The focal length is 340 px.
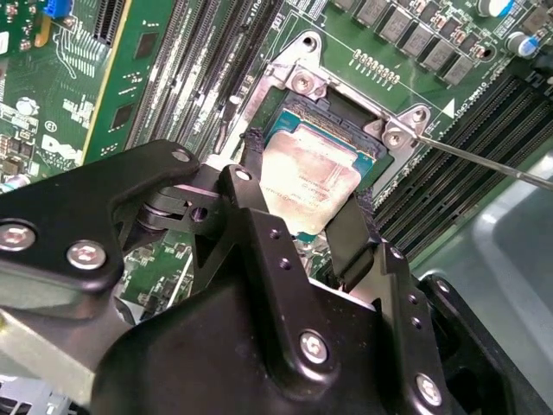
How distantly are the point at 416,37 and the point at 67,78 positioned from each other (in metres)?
0.139

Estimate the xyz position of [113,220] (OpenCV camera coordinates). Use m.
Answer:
(-0.034, 0.003, 0.072)

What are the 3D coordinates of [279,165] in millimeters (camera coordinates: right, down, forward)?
(2, -16, 141)

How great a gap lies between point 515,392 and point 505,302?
0.255 feet

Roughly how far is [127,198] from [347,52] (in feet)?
0.329

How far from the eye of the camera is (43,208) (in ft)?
0.213

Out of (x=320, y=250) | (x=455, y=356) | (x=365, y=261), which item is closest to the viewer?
(x=455, y=356)

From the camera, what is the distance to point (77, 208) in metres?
0.069

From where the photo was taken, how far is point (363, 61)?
134mm

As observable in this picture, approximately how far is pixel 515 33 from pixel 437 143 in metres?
0.048

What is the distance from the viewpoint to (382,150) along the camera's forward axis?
151 millimetres

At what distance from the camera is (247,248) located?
0.081 m

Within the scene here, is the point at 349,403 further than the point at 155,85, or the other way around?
the point at 155,85

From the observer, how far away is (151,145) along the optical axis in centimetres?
10.1

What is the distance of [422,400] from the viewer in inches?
2.49

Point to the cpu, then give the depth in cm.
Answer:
(306, 178), 14.4 cm

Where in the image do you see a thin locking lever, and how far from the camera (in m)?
(483, 161), 0.115 m

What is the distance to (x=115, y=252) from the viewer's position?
6.5cm

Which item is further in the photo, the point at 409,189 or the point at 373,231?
the point at 409,189
